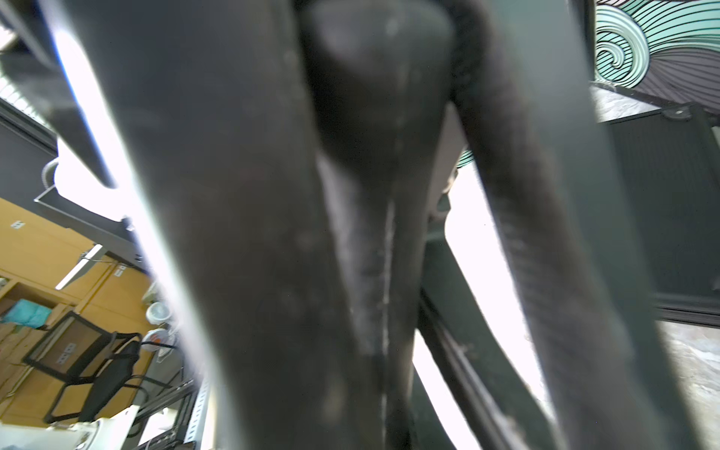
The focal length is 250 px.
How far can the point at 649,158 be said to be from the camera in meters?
0.37

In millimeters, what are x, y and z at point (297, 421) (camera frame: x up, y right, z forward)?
(-33, -12, 45)

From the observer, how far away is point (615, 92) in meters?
0.54

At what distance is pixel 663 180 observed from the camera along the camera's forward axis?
340 millimetres

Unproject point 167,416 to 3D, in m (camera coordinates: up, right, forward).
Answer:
(-0.479, -0.530, 0.670)

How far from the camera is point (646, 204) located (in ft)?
1.10

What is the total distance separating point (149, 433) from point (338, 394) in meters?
0.97

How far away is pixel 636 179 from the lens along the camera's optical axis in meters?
0.36

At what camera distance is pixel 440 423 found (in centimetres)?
6.3

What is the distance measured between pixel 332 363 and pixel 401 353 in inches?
0.63

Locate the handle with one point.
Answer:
[374,117]

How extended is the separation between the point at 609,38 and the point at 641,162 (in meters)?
0.30

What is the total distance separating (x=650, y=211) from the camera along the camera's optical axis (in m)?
0.33

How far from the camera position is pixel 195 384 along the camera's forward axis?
2.251ft
